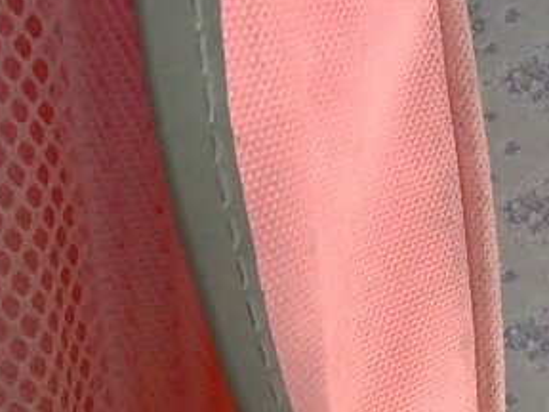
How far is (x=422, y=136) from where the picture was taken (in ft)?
0.445

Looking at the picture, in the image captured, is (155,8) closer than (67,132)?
Yes

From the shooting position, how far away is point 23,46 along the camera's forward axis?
0.081 meters

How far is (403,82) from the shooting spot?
0.132m

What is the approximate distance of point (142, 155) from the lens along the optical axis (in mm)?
84

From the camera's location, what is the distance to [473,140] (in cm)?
14.3

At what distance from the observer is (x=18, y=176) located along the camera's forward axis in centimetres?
8.1

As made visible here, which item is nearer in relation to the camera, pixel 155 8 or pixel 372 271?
pixel 155 8

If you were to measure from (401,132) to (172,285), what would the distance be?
0.060 m

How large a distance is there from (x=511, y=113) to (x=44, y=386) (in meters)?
0.641

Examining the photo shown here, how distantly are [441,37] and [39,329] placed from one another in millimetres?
93

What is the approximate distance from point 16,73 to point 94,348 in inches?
1.23

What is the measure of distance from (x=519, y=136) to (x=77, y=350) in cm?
63.5

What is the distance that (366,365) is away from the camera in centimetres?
12.1

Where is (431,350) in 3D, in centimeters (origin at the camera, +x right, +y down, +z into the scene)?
(2.9, 2.6, 13.3)

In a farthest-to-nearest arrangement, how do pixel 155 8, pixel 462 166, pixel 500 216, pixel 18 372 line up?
pixel 500 216, pixel 462 166, pixel 18 372, pixel 155 8

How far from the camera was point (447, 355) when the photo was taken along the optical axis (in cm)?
13.7

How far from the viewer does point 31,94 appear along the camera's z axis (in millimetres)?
81

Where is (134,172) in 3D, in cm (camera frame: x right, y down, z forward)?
(-1.5, -0.4, 8.4)

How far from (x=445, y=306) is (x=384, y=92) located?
4.1 centimetres

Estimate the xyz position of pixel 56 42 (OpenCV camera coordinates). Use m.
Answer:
(-0.023, -0.017, 0.082)

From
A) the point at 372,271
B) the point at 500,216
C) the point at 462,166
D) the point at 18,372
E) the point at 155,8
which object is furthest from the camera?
the point at 500,216
